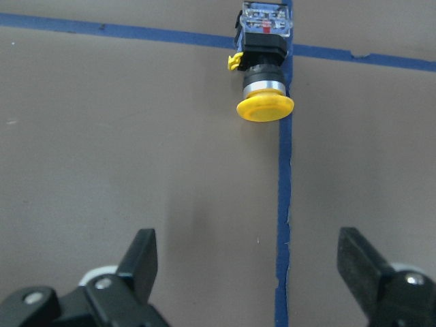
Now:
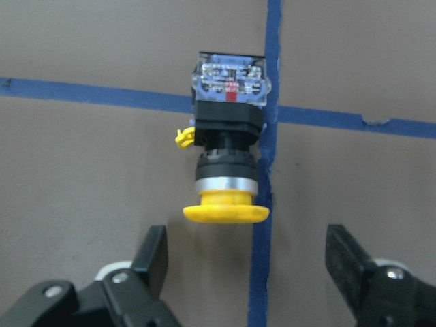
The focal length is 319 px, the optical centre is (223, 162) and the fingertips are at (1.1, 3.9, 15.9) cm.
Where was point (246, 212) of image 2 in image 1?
[282, 100]
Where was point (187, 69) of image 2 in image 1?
[228, 18]
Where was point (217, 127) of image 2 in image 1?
[259, 50]
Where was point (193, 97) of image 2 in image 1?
[237, 35]
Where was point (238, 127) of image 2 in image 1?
[272, 50]
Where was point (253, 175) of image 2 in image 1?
[282, 81]
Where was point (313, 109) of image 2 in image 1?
[316, 46]
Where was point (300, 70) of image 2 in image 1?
[307, 19]
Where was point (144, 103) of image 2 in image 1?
[200, 42]
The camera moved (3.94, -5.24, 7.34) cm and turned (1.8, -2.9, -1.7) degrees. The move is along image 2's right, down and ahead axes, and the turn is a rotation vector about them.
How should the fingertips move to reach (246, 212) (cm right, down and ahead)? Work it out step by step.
Same point in image 1: (282, 100)
Lens distortion: small
Without the rotation = (282, 100) rotated by (-1.8, 2.9, 1.7) degrees = (300, 112)
Disparity in y = 112 - 212 = -100 px
Pixels from centre = 112 - 162 = -50 px
Depth = (focal length * move down - pixels from centre * move ahead) / disparity = (319 * (-5.24) - (-50) * 7.34) / (-100) = (-1671.56 - (-367)) / (-100) = -1304.56 / (-100) = 13.0 cm
Right of the camera = (x - centre x) * depth / focal length = (246 - 223) * 13.0 / 319 = 0.9 cm
Down from the camera = (y - centre y) * depth / focal length = (212 - 162) * 13.0 / 319 = 2.0 cm
From the fingertips = (right, down, depth) - fingertips = (0.9, 2.0, 13.0) - (1.1, 3.9, 15.9) = (-0.2, -1.9, -2.9) cm
Would the fingertips close on that exact spot? no
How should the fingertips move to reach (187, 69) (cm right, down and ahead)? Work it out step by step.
Same point in image 1: (228, 18)
Lens distortion: small
Without the rotation = (228, 18) rotated by (-1.8, 2.9, 1.7) degrees = (248, 30)
Disparity in x = 248 - 187 = 61 px
Pixels from centre = 248 - 223 = 25 px
Depth = (focal length * move right - pixels from centre * move ahead) / disparity = (319 * 3.94 - 25 * 7.34) / 61 = (1256.86 - 183.5) / 61 = 1073.36 / 61 = 17.6 cm
Right of the camera = (x - centre x) * depth / focal length = (187 - 223) * 17.6 / 319 = -2.0 cm
Down from the camera = (y - centre y) * depth / focal length = (69 - 162) * 17.6 / 319 = -5.1 cm
From the fingertips = (right, down, depth) - fingertips = (-2.0, -5.1, 17.6) - (1.1, 3.9, 15.9) = (-3.1, -9.0, 1.7) cm
Would the fingertips close on that exact spot? no
